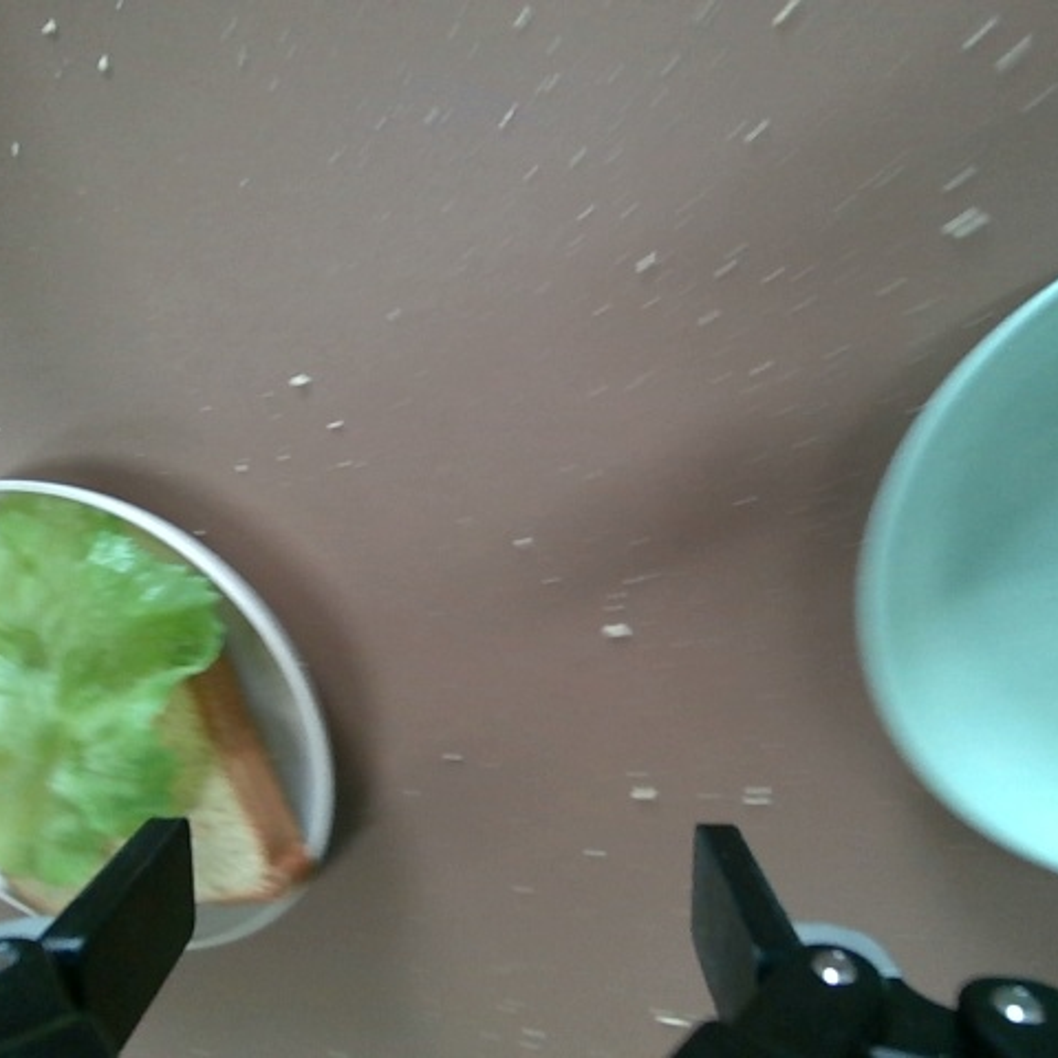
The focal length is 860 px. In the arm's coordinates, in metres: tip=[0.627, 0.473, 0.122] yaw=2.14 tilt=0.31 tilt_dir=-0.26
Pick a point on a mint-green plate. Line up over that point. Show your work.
Mint-green plate: at (1034, 594)
Spot straight below the gripper: (561, 590)
Offset right in the image ≈ 0.139 m
Offset up in the image ≈ 0.012 m
Image right, in the arm's axes = (cos(yaw), sin(yaw)) = (cos(2.14), sin(2.14)) = (-0.539, 0.842)
Image up, in the arm's axes = (-sin(yaw), cos(yaw)) = (-0.842, -0.539)
Move = offset right · image right + offset up · image up = 0.139 · (-0.539, 0.842) + 0.012 · (-0.842, -0.539) = (-0.085, 0.111) m
Goal = tip + move = (0.627, 0.473) + (-0.085, 0.111) = (0.542, 0.584) m
Distance to move = √((-0.085)² + 0.111²) = 0.140 m
Lined up to begin with (within 0.02 m)? 0.140 ≥ 0.02, so no
